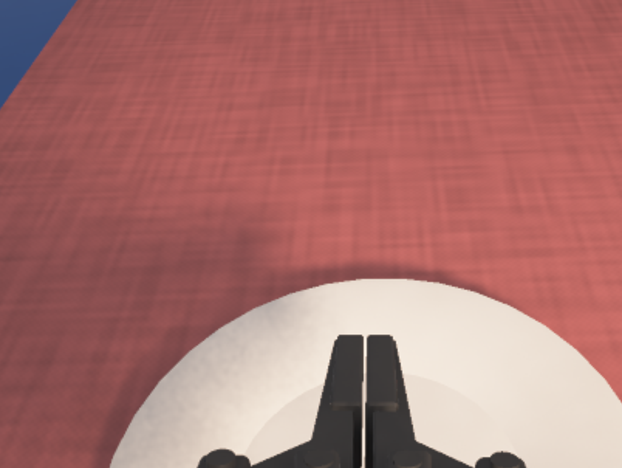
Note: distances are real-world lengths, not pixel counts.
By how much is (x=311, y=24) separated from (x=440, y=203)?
19.8 cm

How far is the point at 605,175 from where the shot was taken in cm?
32.1

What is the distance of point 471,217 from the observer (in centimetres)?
30.9

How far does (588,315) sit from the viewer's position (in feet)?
0.86

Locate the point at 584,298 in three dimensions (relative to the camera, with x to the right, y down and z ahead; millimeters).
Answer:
(107, 25, 267)

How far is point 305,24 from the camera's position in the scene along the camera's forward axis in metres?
0.46

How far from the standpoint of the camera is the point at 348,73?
41.2 centimetres

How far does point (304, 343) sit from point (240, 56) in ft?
0.79

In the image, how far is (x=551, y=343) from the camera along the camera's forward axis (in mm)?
236

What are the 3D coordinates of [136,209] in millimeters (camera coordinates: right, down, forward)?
(-79, -11, 336)

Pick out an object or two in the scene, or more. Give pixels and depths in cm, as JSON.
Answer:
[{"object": "plate", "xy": [458, 409], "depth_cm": 23.3}]

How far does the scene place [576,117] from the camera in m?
0.36

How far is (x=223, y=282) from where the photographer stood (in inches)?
11.61

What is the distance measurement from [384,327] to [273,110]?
0.17 meters
